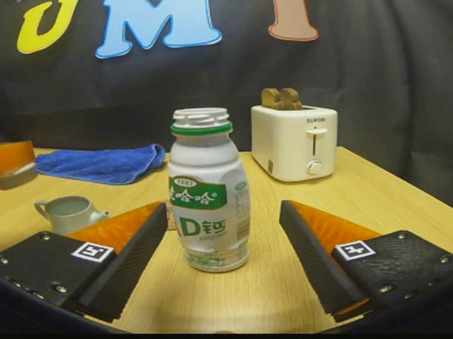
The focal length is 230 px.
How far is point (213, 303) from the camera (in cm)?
14.6
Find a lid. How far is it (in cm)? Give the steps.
Pixel: (197, 121)
Edge pixels: (174, 123), (228, 119)
Size in pixels = √((228 - 174)² + (123 - 119)²) = 54 px
Actual size ≈ 3.4 cm
Distance = focal length × actual size / size in pixels = 230 × 3.4 / 54 = 14.5 cm
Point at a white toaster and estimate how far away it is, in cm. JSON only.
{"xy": [294, 134], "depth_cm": 36.3}
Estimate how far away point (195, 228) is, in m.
0.16
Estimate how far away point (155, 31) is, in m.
0.56
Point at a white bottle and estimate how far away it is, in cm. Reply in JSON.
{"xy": [206, 174], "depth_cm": 14.3}
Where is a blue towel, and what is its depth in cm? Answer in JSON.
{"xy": [110, 165], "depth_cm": 47.7}
